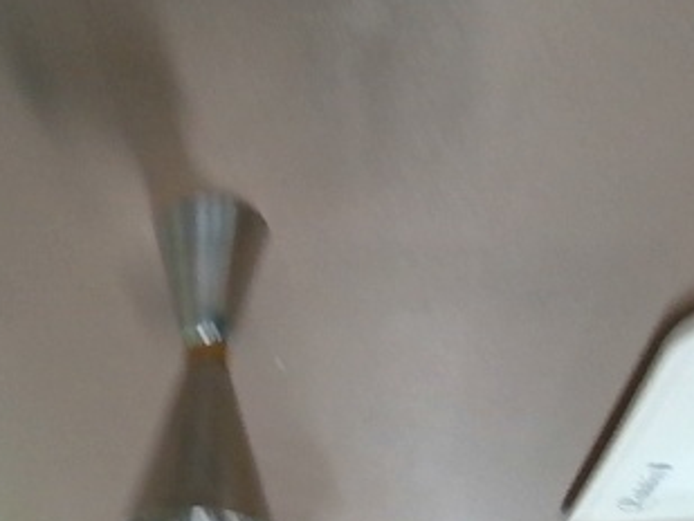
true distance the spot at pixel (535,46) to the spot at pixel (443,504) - 37.7 centimetres
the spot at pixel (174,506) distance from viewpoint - 23.6 centimetres
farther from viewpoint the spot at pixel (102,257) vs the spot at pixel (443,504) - the spot at pixel (443,504)
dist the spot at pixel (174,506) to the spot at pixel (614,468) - 34.2 centimetres
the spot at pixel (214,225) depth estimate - 30.8 centimetres
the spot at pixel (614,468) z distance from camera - 50.4 centimetres
